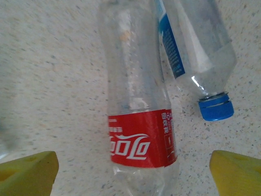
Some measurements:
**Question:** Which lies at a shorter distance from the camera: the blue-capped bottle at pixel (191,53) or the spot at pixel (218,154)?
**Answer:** The spot at pixel (218,154) is the nearer one.

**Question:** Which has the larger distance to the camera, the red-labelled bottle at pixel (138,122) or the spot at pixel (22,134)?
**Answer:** The spot at pixel (22,134) is further.

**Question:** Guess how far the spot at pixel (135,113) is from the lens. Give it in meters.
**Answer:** 0.137 meters, roughly.

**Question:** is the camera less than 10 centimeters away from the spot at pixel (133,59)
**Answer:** no

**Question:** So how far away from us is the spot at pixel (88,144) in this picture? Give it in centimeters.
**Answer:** Roughly 18.7 centimeters.

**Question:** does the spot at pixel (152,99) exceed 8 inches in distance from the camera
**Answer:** no

